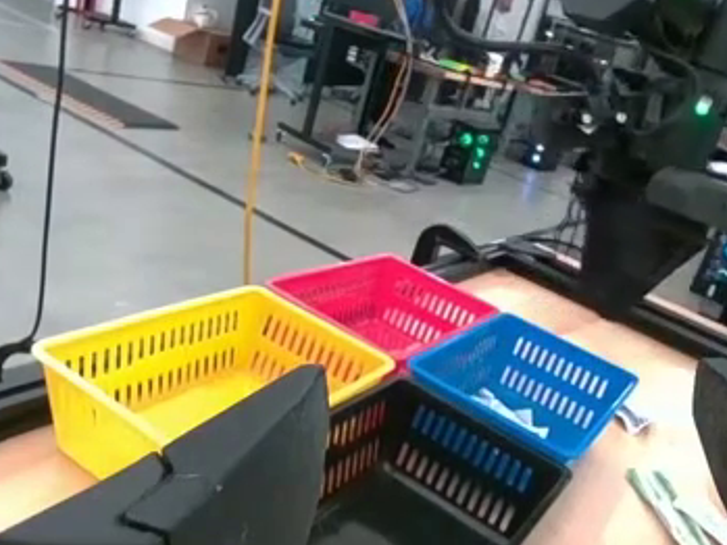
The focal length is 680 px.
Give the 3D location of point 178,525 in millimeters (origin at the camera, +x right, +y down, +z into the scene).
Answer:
(-17, 23, 63)

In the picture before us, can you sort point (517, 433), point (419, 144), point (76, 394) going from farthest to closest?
1. point (419, 144)
2. point (517, 433)
3. point (76, 394)

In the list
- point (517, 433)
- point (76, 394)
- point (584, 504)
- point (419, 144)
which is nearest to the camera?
point (76, 394)

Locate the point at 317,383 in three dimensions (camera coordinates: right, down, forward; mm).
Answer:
(-6, 16, 100)

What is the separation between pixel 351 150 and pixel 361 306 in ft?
11.441

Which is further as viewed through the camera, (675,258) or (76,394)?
(675,258)

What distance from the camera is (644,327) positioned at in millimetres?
725

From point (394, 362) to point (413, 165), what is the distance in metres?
3.909

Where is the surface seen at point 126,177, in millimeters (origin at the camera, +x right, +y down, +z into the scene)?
(-991, -401, 2983)

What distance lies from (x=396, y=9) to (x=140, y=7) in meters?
2.251

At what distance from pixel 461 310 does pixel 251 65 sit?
190.06 inches

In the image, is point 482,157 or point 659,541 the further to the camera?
point 482,157

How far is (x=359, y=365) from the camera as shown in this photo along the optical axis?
0.396m

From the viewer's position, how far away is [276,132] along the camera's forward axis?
433.1 centimetres

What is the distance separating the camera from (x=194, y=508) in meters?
0.066

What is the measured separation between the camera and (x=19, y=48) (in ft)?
14.341

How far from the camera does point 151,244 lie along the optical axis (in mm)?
2427

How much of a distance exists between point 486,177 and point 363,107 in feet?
3.880

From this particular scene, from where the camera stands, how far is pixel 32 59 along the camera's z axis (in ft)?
13.860

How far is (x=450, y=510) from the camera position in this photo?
0.369 metres

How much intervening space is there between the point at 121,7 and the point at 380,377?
534.4 centimetres

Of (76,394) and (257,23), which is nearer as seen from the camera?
(76,394)

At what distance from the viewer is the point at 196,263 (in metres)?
2.374
